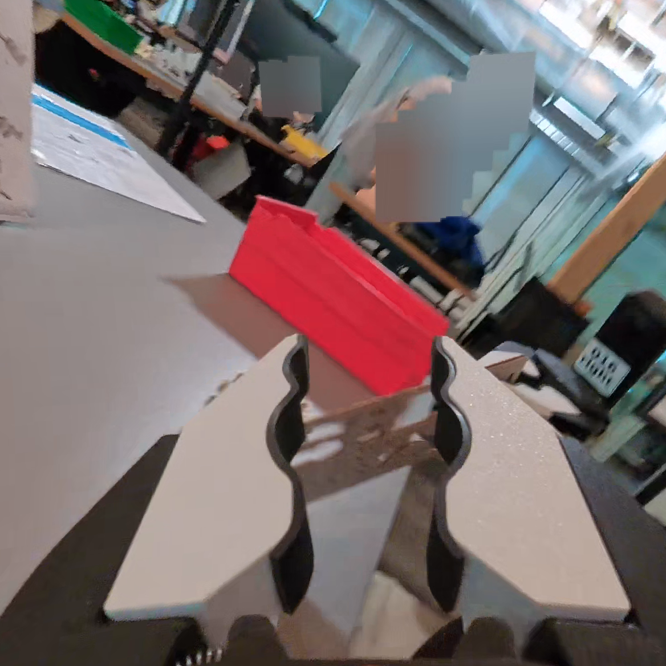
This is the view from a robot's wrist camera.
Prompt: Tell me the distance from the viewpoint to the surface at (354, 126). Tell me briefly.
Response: Maybe 232.1 centimeters.

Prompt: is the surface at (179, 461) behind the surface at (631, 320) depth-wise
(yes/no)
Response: no

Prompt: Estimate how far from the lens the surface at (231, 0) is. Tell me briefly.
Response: Its depth is about 133.5 centimeters.

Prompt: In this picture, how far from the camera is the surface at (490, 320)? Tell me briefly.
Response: Somewhere near 254.3 centimeters.

